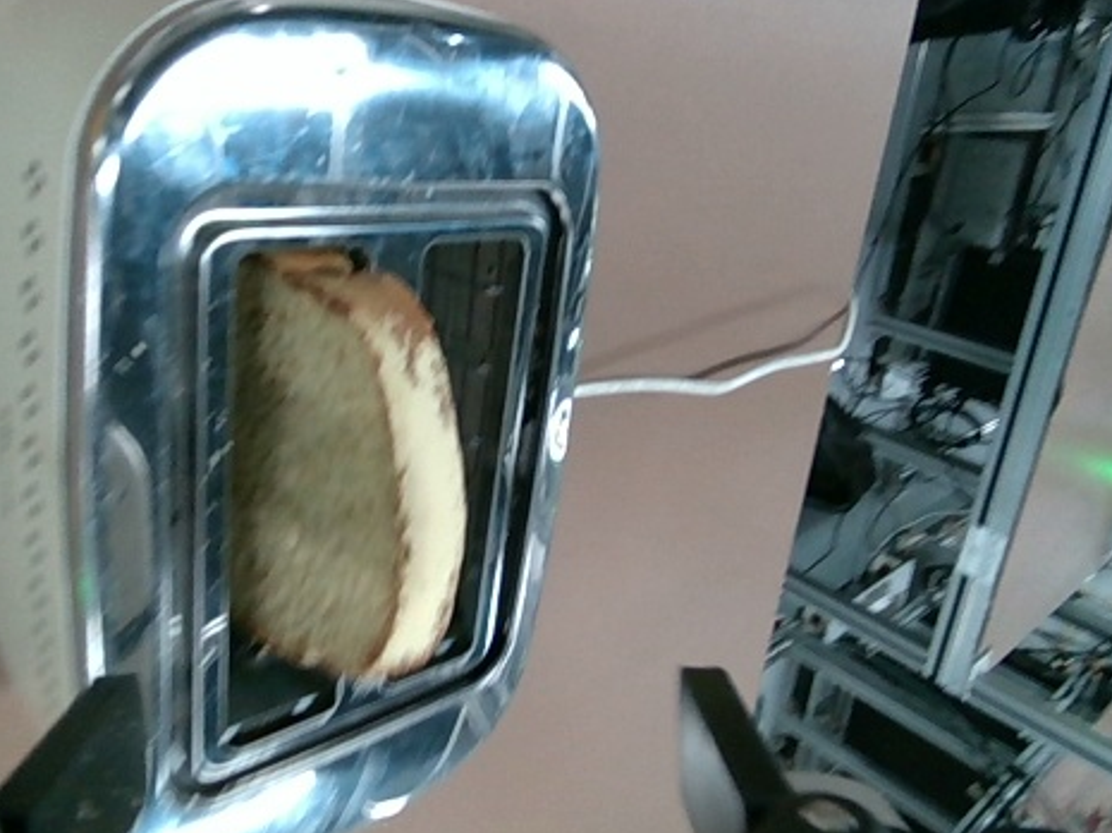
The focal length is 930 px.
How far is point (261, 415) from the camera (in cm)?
23.1
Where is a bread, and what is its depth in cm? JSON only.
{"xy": [350, 515], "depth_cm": 21.9}
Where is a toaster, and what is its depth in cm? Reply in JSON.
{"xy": [130, 135], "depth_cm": 18.2}
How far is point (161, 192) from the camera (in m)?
0.188
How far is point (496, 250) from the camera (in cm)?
25.9
